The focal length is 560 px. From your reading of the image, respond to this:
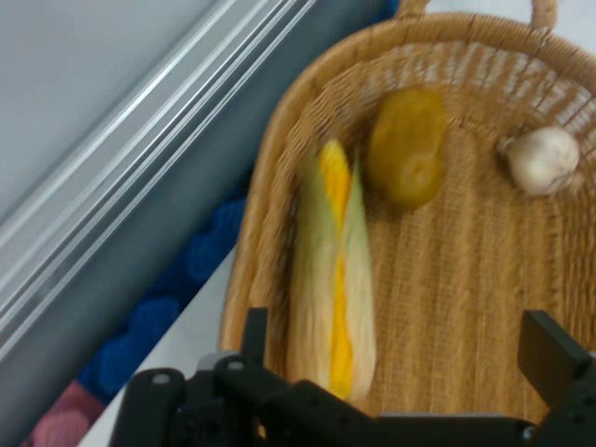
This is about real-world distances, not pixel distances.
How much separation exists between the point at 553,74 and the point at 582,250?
13.2cm

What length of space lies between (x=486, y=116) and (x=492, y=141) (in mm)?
21

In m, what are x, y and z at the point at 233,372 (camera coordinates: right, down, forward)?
(-0.015, 0.034, 0.127)

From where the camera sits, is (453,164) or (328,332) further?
(453,164)

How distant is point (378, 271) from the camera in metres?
0.402

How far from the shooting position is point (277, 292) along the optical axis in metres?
0.368

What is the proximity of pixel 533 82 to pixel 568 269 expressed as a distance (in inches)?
5.69

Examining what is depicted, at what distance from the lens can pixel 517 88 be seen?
0.442m

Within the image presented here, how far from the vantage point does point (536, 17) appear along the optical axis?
0.406 metres

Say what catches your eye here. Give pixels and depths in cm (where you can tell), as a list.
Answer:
- yellow-brown rounded vegetable (407,145): 40.4 cm
- corn cob (333,280)
- garlic bulb (544,158): 41.2 cm
- wicker basket (269,186)

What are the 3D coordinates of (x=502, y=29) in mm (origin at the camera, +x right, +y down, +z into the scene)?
(151, -144, 422)

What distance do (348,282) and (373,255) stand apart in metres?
0.076

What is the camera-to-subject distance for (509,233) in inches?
16.40

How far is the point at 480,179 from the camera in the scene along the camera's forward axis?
17.14 inches

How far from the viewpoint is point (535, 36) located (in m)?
0.415

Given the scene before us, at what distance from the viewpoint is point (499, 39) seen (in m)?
0.427
